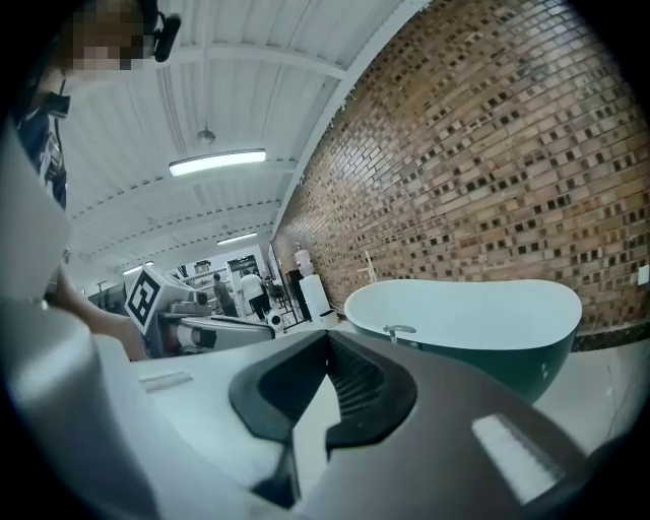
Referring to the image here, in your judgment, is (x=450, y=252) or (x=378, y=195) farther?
(x=378, y=195)

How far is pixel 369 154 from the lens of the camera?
1.17 meters

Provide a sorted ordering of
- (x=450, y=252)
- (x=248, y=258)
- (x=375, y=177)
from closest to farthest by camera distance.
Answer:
(x=450, y=252), (x=375, y=177), (x=248, y=258)

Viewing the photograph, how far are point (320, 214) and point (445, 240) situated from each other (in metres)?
1.64

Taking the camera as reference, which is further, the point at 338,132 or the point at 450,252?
the point at 338,132

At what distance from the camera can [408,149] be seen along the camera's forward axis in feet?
2.90

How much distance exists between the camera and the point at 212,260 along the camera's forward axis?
4.25m

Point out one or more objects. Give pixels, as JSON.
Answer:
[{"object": "tub", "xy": [477, 317]}]

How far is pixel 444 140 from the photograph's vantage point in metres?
0.67

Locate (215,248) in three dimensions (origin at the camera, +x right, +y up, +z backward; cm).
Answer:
(-359.6, 32.5, -427.9)

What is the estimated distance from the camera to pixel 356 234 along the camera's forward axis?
63.85 inches

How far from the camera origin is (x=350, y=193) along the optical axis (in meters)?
1.52

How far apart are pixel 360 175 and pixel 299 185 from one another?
149.3 centimetres

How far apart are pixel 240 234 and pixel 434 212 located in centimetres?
514.2

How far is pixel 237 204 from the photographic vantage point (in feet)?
10.55

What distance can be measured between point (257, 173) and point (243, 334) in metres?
2.69

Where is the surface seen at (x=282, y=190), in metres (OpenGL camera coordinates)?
(-1.077, 1.610, -3.388)

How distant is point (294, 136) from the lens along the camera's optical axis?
1.93 metres
